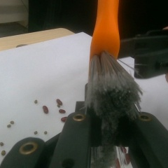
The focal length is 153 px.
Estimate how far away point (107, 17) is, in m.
0.13
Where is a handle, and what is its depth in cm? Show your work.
Pixel: (106, 31)
Opposite edges: (94, 30), (118, 30)
Size in the image = 118 − 94 = 24 px
True size ≈ 2.0 cm
Depth = focal length × true size ÷ size in the image = 153 × 2.0 ÷ 24 = 12.8 cm
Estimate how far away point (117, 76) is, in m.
0.08
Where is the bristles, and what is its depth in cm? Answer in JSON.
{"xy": [113, 93], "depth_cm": 7.2}
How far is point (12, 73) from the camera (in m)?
0.32
